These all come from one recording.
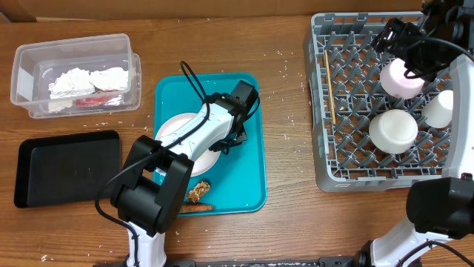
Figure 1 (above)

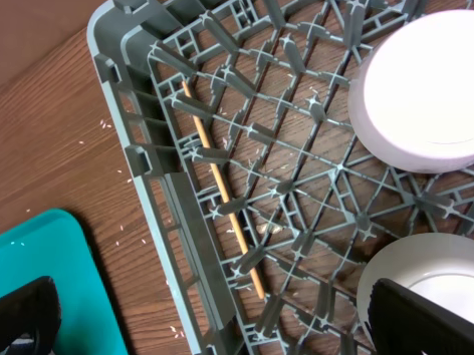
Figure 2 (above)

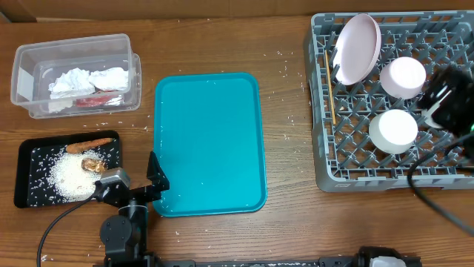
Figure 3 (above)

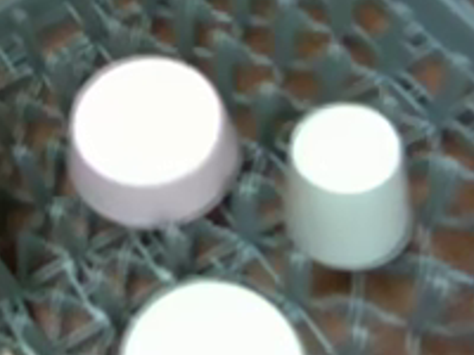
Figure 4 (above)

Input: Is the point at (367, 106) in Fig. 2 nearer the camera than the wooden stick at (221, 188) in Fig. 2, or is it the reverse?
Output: The point at (367, 106) in Fig. 2.
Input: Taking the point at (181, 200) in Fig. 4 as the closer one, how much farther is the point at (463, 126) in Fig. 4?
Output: 3.6 inches.
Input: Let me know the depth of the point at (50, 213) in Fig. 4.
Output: 21.7 inches.
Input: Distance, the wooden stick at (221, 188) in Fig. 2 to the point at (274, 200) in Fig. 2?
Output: 2.2 inches.
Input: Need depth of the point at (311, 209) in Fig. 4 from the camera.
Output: 18.4 inches.
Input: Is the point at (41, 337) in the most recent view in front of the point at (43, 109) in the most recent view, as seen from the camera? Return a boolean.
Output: True
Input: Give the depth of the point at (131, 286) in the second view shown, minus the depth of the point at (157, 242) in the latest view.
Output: -5.4 inches.
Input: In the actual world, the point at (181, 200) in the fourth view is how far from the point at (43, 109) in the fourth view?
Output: 6.7 inches.
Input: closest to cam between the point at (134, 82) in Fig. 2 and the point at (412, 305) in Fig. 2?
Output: The point at (412, 305) in Fig. 2.
